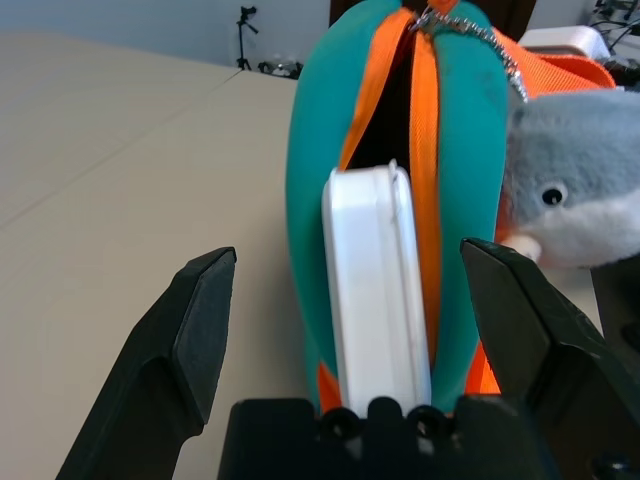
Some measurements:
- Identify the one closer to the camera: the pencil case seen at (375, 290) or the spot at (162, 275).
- The pencil case seen at (375, 290).
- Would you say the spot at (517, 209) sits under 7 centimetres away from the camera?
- No.
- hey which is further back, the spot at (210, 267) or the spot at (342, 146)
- The spot at (342, 146).
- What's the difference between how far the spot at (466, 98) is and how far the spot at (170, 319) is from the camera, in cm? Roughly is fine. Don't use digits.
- Six centimetres.
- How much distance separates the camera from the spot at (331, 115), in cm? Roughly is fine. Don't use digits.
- Sixteen centimetres.
